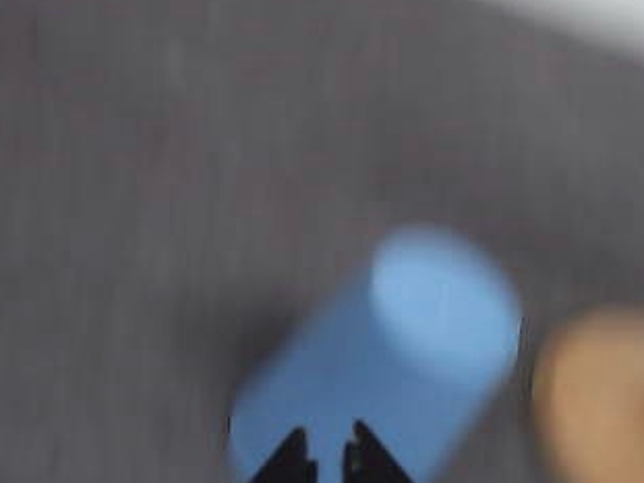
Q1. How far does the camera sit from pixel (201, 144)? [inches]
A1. 19.6 inches or so.

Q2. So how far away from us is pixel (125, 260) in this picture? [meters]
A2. It's roughly 0.423 meters from the lens.

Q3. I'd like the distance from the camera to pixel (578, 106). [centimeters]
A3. Depth: 68.8 centimeters.

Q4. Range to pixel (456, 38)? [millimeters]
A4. 689 millimeters or so.

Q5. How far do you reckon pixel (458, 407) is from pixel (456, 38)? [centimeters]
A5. Around 43.0 centimeters.

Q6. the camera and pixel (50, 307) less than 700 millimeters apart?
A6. yes

